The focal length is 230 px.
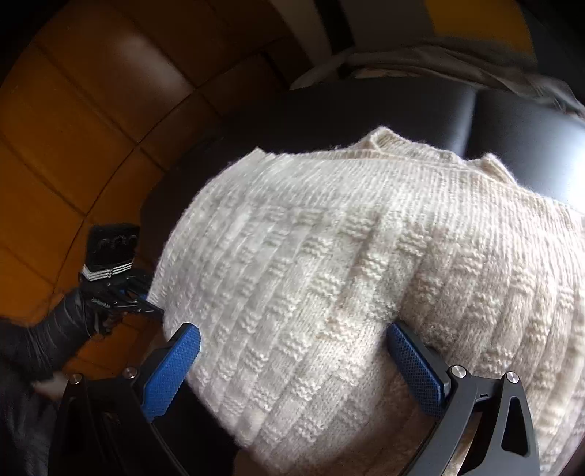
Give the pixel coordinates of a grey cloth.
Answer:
[420, 62]

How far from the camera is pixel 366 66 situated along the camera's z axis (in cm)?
56.3

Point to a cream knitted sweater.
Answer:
(365, 275)
